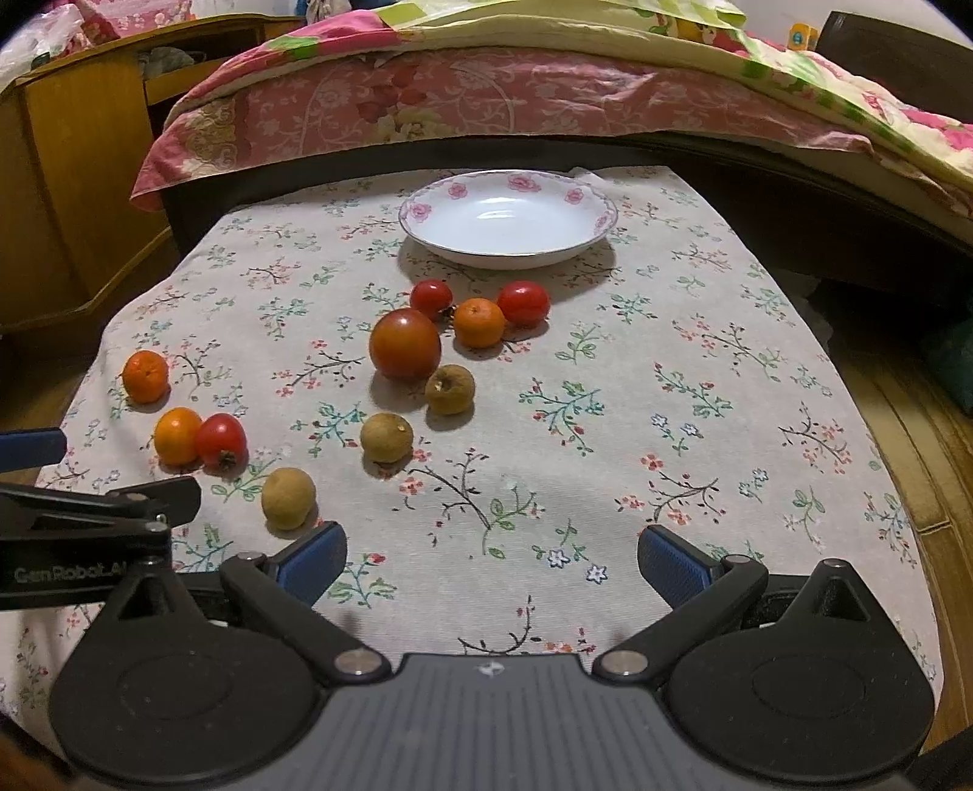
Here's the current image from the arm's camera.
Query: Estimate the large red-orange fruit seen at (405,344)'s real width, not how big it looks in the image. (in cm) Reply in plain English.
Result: Close to 4.0 centimeters.
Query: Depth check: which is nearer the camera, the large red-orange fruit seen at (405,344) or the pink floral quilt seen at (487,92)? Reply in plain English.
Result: The large red-orange fruit is in front.
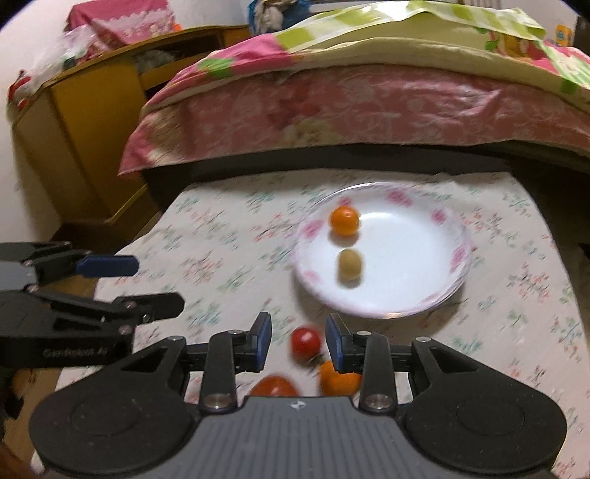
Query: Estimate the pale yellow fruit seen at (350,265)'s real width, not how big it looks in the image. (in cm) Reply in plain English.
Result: Close to 2.3 centimeters.
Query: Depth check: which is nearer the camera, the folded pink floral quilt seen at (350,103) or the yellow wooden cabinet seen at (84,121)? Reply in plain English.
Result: The folded pink floral quilt is in front.
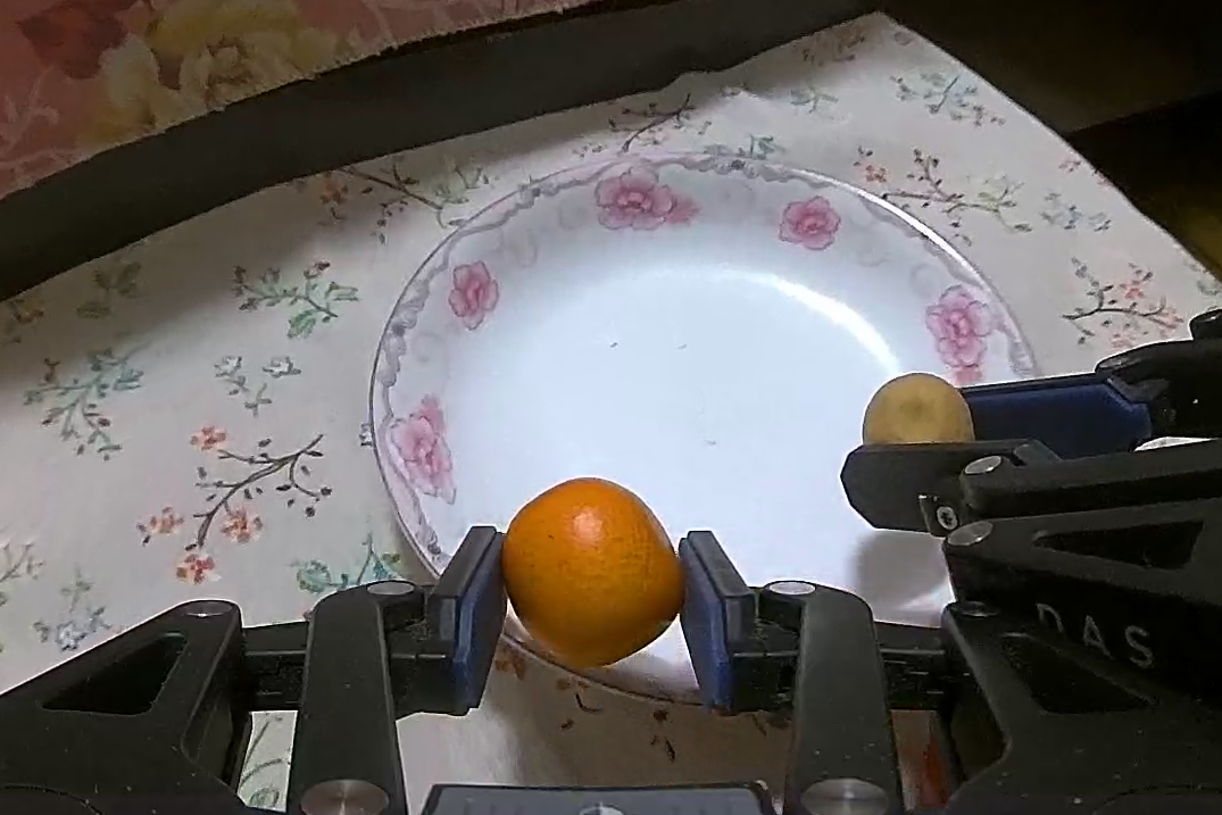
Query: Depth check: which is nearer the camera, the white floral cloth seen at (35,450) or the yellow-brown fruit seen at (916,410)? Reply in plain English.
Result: The yellow-brown fruit is in front.
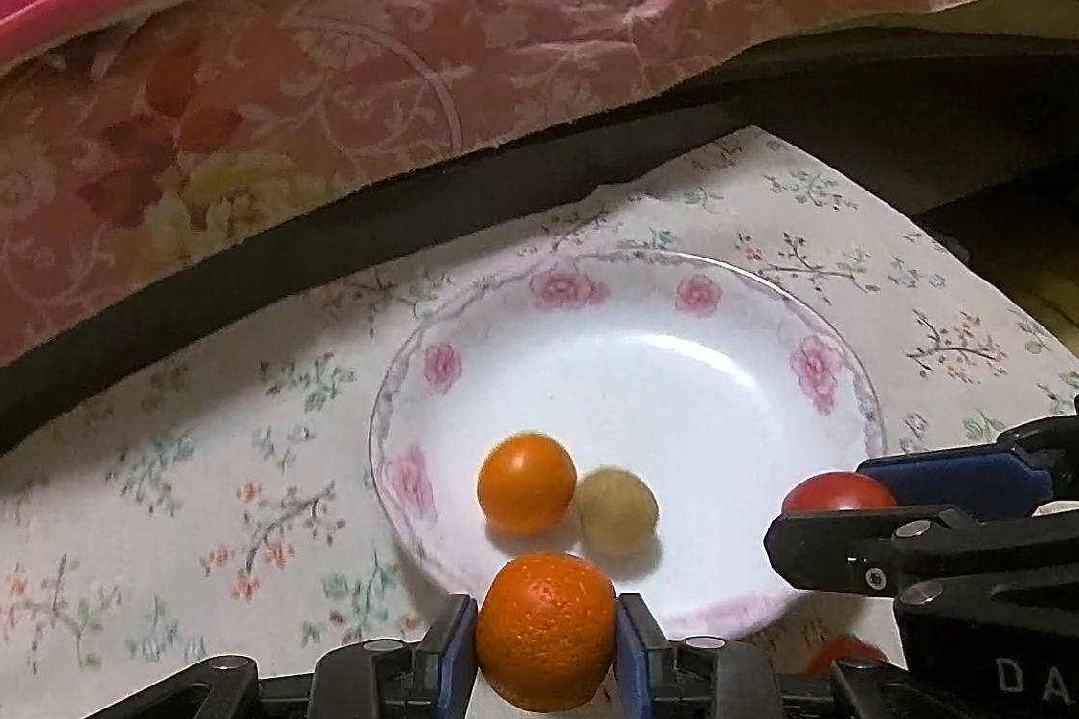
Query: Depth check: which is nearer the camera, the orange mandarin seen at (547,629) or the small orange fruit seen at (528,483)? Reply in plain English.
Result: The orange mandarin is in front.
